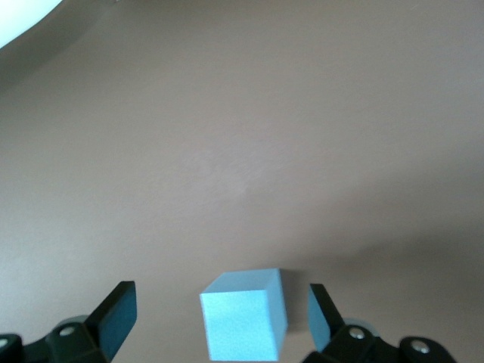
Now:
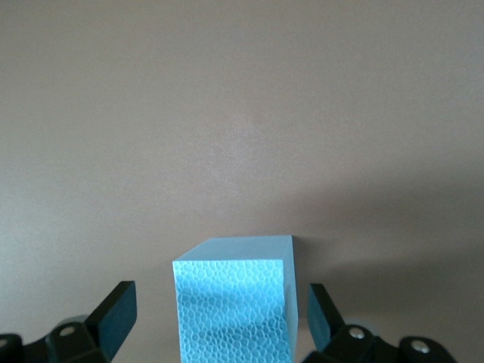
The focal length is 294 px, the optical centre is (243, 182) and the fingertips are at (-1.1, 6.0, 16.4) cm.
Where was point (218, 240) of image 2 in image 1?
[228, 274]
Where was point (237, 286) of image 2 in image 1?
[241, 307]
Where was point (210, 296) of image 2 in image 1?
[225, 314]
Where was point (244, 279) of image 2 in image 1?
[245, 303]
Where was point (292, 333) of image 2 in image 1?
[278, 341]
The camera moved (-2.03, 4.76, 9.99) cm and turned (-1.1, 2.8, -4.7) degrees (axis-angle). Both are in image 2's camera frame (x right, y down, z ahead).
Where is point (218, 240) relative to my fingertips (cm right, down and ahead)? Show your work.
Same point in image 1: (228, 274)
Lens distortion: small
With the camera's turn undone = (228, 274) rotated by (1.1, -2.8, 4.7) degrees = (206, 266)
Disparity in y = 266 - 240 = 26 px
Pixels from centre = 266 - 182 = 84 px
Depth = (focal length * move down - pixels from centre * move ahead) / disparity = (294 * 4.76 - 84 * 9.99) / 26 = (1399.44 - 839.16) / 26 = 560.28 / 26 = 21.5 cm
Right of the camera = (x - centre x) * depth / focal length = (218 - 243) * 21.5 / 294 = -1.8 cm
Down from the camera = (y - centre y) * depth / focal length = (240 - 182) * 21.5 / 294 = 4.2 cm
Offset = (right, down, depth) - fingertips = (-1.8, 4.2, 21.5) - (-1.1, 6.0, 16.4) = (-0.7, -1.8, 5.1) cm
Would the fingertips close on that exact spot? no
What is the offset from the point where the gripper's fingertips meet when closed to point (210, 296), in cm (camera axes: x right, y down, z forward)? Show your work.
Same point in image 1: (225, 314)
Lens distortion: small, but there's too little parallax to triangulate reliably
Depth ~ 15.2 cm
Right of the camera = (x - centre x) * depth / focal length = (210 - 243) * 15.2 / 294 = -1.7 cm
Down from the camera = (y - centre y) * depth / focal length = (296 - 182) * 15.2 / 294 = 5.9 cm
Offset = (right, down, depth) - fingertips = (-1.7, 5.9, 15.2) - (-1.1, 6.0, 16.4) = (-0.6, -0.1, -1.2) cm
Would the fingertips close on that exact spot? yes
